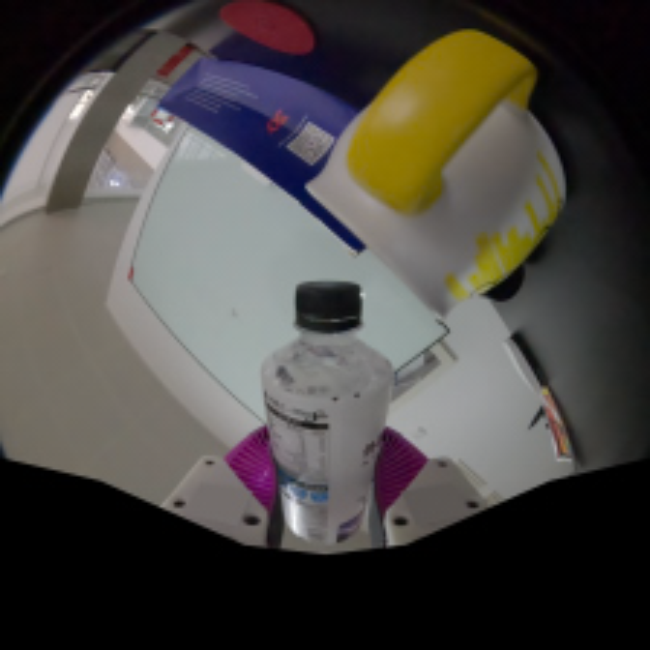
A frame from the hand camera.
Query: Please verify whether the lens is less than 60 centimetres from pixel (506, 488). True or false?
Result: False.
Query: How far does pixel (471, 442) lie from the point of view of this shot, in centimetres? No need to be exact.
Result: Approximately 134 centimetres.
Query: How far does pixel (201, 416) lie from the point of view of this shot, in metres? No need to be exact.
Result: Approximately 1.73 metres.
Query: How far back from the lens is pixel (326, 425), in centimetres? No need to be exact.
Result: Approximately 9 centimetres.
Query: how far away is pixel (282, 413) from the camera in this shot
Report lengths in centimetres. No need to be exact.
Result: Approximately 9 centimetres.
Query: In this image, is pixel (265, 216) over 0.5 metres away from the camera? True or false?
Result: True.
